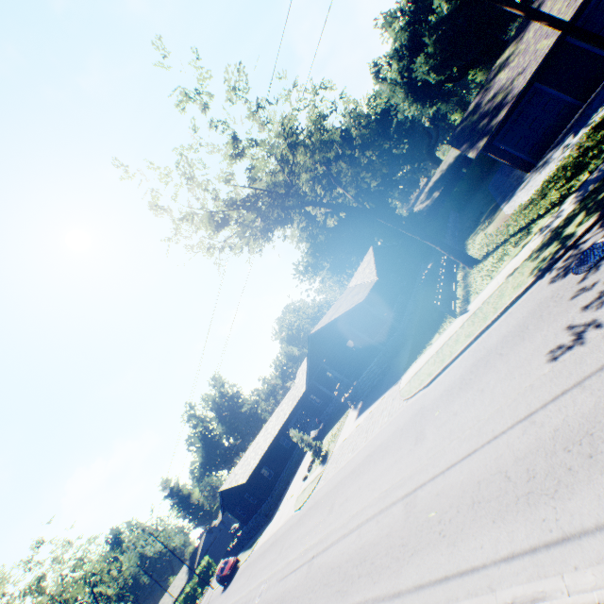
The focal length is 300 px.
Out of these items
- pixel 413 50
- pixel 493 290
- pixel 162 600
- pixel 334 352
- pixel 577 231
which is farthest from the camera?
pixel 162 600

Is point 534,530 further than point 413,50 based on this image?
No

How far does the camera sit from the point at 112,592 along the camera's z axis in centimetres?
5647

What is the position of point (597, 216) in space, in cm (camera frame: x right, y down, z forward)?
(876, -253, 895)

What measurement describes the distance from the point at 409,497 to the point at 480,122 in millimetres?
23081

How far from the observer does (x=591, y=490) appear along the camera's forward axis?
472 cm

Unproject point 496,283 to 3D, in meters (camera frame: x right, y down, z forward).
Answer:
(8.47, -0.80, 13.12)

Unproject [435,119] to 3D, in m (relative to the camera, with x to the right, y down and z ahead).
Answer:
(34.02, -46.52, 76.94)

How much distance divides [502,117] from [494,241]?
24.7 feet

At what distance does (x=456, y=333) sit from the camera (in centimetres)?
1402

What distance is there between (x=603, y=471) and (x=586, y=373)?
83.2 inches

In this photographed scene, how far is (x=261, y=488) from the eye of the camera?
3747 cm

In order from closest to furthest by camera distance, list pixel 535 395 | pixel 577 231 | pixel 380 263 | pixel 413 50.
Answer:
pixel 535 395
pixel 577 231
pixel 380 263
pixel 413 50

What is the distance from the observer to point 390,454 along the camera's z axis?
1293cm

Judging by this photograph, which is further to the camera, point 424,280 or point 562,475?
point 424,280

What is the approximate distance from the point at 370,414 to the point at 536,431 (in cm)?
1446

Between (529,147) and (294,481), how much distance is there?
35.8 meters

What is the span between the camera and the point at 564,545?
15.1 ft

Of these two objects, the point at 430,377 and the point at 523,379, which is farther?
the point at 430,377

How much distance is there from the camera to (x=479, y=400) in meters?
9.08

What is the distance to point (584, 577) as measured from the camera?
163 inches

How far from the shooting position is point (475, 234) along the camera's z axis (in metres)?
23.6

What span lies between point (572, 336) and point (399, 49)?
5775cm
